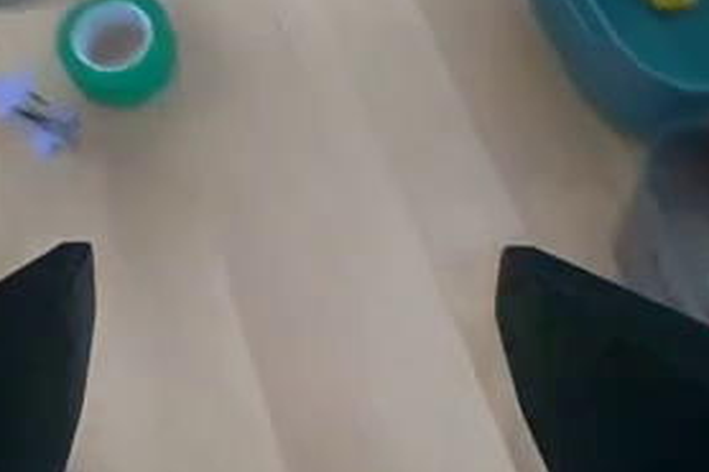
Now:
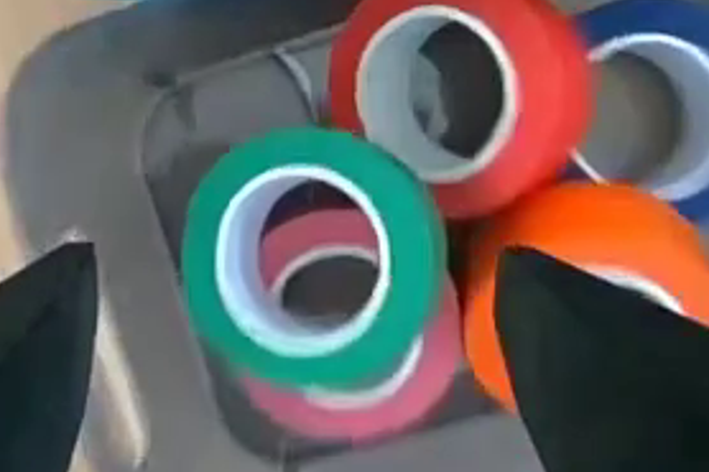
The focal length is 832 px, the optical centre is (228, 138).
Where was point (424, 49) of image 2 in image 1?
out of view
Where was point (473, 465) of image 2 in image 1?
out of view
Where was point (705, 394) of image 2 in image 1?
on the gripper
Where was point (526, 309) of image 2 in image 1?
on the gripper
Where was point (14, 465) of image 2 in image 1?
on the gripper
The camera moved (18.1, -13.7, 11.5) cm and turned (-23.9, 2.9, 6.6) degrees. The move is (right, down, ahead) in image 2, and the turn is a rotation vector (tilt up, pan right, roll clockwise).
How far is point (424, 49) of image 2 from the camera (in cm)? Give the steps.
In image 1: out of view, so can't triangulate
Depth by eye ≈ 22.1 cm
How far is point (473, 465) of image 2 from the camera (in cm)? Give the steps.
In image 1: out of view, so can't triangulate
Depth by eye ≈ 24.0 cm
